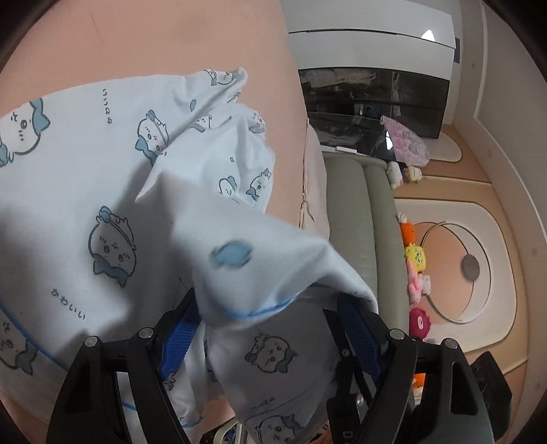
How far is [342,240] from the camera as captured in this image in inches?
43.87

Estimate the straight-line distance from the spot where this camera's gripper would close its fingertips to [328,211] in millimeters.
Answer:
1124

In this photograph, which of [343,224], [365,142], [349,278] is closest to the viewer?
[349,278]

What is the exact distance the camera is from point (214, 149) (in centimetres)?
12.9

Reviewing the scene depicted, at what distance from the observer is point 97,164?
0.07 metres

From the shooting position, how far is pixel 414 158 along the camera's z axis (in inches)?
55.69

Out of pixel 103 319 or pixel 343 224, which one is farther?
pixel 343 224

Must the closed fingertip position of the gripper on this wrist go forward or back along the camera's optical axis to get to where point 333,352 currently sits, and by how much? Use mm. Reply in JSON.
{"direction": "back", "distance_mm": 32}

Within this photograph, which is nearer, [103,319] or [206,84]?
[103,319]

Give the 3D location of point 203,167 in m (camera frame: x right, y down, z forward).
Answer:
(-0.041, -0.041, 0.121)

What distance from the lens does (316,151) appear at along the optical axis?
1084 mm

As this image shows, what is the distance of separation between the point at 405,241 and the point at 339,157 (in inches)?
29.39

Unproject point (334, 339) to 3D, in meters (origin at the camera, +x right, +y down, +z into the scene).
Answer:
(0.034, 0.056, 0.099)

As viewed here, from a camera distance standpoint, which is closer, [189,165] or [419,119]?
[189,165]

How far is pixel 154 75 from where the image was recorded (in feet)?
0.31

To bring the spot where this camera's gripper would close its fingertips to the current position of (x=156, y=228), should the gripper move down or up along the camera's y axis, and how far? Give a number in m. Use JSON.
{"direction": "up", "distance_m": 0.038}

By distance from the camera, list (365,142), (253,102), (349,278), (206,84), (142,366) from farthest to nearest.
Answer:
(365,142) > (253,102) > (206,84) > (349,278) > (142,366)

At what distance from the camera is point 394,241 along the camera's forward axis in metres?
1.12

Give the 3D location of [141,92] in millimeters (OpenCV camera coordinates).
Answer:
(-80, -88, 89)

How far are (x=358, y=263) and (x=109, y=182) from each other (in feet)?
3.75

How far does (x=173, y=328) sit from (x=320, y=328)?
0.250 ft

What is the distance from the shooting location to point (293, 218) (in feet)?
2.05

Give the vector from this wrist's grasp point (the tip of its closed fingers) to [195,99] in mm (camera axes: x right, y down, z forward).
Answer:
(-60, -143, 4)

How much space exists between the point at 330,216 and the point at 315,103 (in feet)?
4.04

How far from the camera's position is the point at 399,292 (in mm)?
974

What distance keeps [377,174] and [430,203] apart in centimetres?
51.5

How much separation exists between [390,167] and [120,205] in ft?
5.71
